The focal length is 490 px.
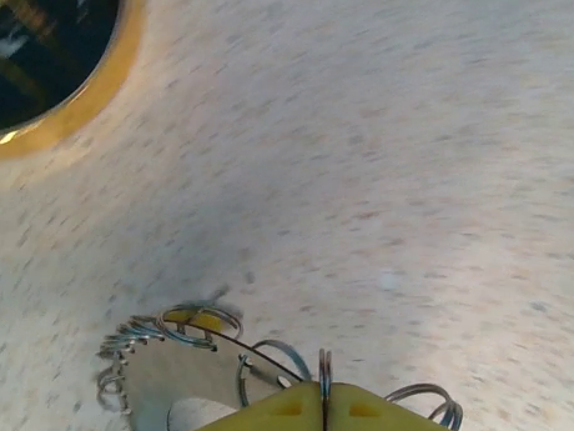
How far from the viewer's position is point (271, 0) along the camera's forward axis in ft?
0.86

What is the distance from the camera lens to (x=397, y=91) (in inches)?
9.69

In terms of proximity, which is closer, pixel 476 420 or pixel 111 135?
pixel 476 420

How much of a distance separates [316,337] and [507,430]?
95 mm

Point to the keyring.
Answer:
(165, 337)

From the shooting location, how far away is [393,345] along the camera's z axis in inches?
8.58

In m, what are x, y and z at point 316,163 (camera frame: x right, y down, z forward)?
(0.015, -0.026, 0.240)

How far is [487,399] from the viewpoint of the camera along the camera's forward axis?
210 millimetres

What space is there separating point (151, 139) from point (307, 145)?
0.08 metres

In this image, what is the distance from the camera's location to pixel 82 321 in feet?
0.75

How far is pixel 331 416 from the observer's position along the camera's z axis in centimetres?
7.5

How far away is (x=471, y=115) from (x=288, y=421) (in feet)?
0.68

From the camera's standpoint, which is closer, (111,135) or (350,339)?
(350,339)

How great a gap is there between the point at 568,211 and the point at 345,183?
11.0cm

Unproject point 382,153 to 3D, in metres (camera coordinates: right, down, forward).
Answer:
(0.047, -0.031, 0.239)

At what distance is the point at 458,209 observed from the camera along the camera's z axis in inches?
9.09

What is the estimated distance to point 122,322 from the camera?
22.7 cm

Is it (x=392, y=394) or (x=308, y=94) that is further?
(x=308, y=94)
